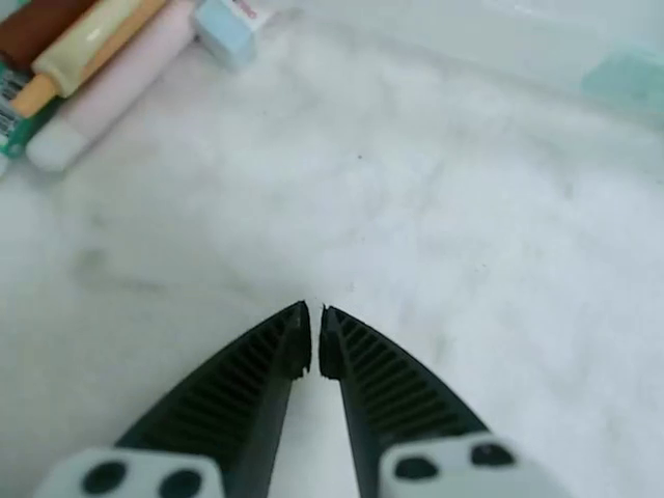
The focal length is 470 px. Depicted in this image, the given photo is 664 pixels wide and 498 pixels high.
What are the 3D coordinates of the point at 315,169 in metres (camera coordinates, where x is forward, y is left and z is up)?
(0.141, 0.008, 0.024)

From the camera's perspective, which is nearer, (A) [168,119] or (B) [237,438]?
(B) [237,438]

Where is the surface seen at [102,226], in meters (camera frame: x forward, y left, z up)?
(0.138, 0.070, 0.007)

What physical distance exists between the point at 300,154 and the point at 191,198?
0.04 meters

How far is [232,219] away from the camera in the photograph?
139 millimetres

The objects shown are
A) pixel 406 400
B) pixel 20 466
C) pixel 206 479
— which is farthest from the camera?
pixel 20 466

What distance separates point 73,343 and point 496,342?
0.12 meters

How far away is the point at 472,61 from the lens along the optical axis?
5.78 inches

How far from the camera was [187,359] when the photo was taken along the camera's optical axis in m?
0.13

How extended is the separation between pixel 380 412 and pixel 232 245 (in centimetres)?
7.0

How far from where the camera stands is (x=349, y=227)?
0.14m

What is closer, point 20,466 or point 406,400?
point 406,400

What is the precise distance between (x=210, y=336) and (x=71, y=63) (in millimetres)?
78

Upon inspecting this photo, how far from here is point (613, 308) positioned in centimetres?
13.9

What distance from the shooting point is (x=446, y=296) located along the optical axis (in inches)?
5.44

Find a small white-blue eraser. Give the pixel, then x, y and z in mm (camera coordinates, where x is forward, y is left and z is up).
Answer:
[226,26], at (129, 32, 61)

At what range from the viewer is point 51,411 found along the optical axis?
0.429ft

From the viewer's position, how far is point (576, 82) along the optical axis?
147 millimetres
